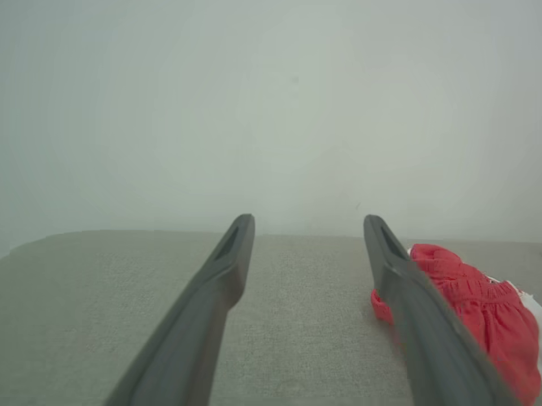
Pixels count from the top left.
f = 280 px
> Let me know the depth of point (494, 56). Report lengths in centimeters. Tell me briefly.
Relative to the camera, point (494, 56) sits at a depth of 52.0 cm.
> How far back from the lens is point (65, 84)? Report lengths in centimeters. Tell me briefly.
Point (65, 84) is at a depth of 52.0 cm.
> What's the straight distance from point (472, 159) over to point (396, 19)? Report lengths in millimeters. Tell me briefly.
The 3D distance between point (472, 159) and point (396, 19) comes to 354 mm.
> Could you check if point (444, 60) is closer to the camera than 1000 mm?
Yes
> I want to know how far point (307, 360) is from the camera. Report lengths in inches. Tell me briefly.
From where the picture was taken, point (307, 360) is about 9.1 in away.
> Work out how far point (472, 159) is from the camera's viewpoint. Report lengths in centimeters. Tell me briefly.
In this image, the depth of point (472, 159) is roughly 59.3 cm.
